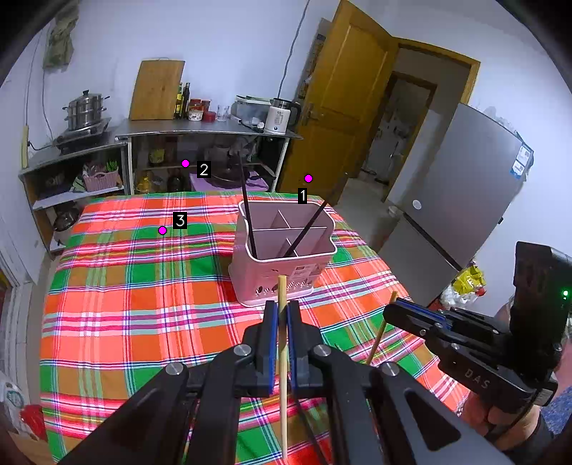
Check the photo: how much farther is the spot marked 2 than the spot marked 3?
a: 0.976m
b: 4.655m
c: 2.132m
a: 0.976m
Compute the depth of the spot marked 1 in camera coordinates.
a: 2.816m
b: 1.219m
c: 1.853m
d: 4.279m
c: 1.853m
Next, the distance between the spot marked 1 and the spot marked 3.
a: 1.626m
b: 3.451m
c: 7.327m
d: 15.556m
a: 1.626m
